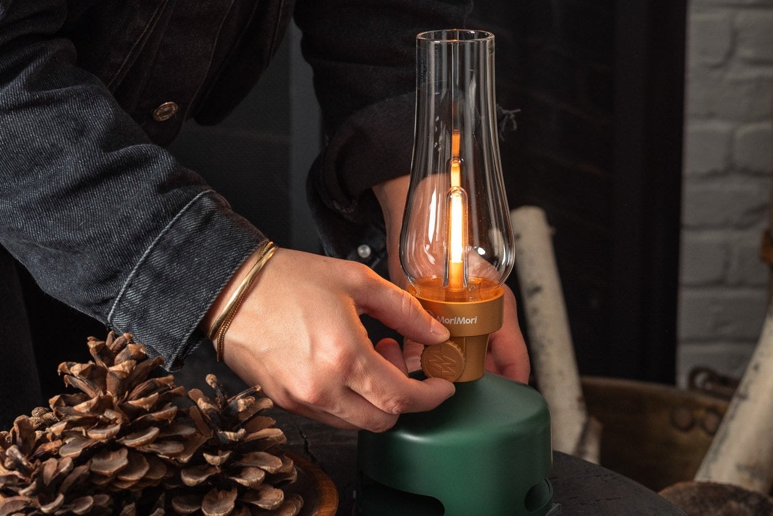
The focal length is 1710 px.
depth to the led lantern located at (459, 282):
86 cm
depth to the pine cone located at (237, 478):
77 cm
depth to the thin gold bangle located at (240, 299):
81 cm
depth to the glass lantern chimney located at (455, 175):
86 cm
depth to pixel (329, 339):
79 cm
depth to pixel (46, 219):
83 cm
